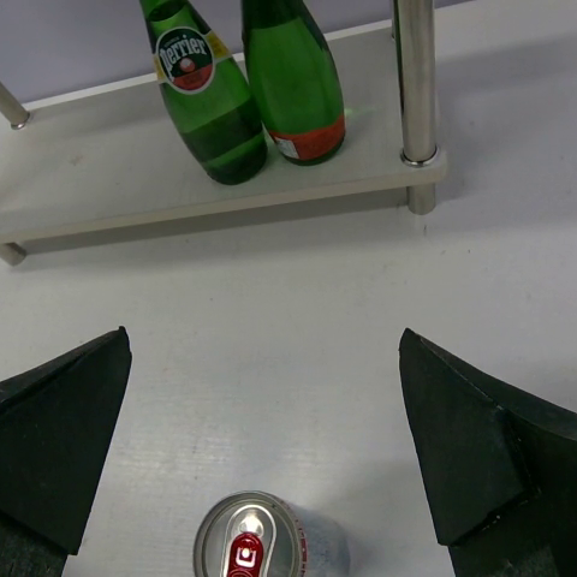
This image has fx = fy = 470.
1. What's nearer the fingertips, the bottle at (206, 93) or the can?
the can
